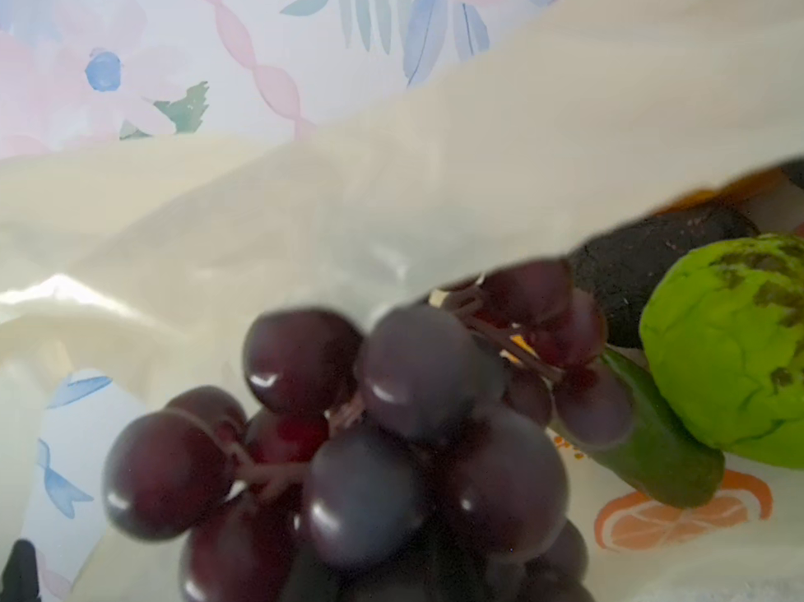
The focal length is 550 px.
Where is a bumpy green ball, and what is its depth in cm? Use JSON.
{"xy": [770, 340], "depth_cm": 15.9}
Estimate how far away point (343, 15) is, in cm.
47.7
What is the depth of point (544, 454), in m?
0.076
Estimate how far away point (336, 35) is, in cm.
47.9
